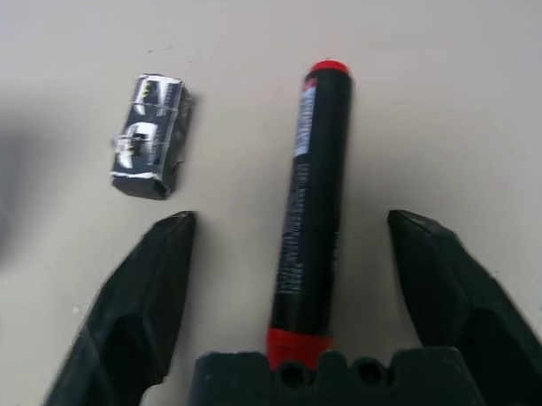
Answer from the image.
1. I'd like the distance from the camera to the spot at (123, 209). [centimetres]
Around 12.0 cm.
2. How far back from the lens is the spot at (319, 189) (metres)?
Around 0.112 m.
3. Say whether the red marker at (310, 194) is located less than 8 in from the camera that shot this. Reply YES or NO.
YES.
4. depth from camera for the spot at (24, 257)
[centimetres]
Around 11.4 cm.
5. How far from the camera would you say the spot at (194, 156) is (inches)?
Around 5.0 in.
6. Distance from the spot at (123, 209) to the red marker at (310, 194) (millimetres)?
Around 65 mm.
